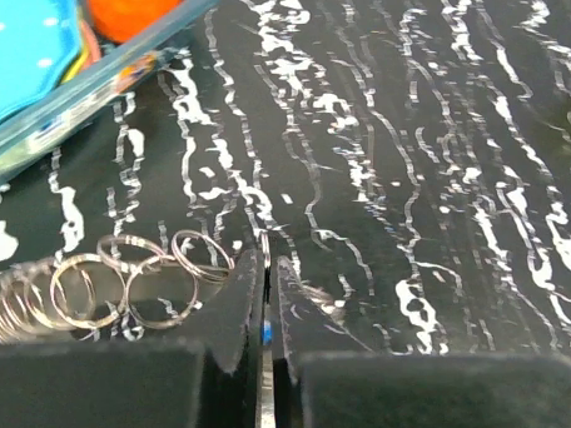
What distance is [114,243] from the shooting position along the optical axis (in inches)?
14.15

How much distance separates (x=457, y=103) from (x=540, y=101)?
103 mm

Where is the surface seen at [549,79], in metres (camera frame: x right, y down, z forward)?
(0.295, -0.151, 0.542)

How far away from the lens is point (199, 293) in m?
0.357

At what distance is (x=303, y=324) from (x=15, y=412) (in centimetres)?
6.3

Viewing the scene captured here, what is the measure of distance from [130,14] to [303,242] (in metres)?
0.237

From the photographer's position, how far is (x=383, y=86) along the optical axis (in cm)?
48.4

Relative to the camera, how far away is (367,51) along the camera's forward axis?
50.2 cm

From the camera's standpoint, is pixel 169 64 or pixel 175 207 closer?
pixel 175 207

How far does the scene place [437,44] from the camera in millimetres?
529

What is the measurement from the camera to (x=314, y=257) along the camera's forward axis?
0.389 meters

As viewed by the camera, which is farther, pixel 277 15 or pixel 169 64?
pixel 277 15

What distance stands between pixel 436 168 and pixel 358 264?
0.427 feet

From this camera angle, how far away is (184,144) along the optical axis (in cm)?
40.8

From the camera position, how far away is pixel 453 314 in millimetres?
393

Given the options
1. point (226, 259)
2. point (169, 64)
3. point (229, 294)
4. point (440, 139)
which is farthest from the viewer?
point (440, 139)

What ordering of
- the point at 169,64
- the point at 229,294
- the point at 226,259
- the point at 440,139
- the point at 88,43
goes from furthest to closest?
the point at 440,139, the point at 169,64, the point at 88,43, the point at 226,259, the point at 229,294

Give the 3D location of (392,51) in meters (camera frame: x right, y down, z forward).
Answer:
(0.112, -0.171, 0.509)

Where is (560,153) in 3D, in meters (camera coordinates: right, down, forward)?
(0.280, -0.062, 0.496)

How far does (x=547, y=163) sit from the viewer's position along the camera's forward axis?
0.486 m

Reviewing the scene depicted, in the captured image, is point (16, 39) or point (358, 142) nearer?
point (16, 39)

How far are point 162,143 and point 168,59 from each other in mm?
89

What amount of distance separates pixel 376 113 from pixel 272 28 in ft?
0.451
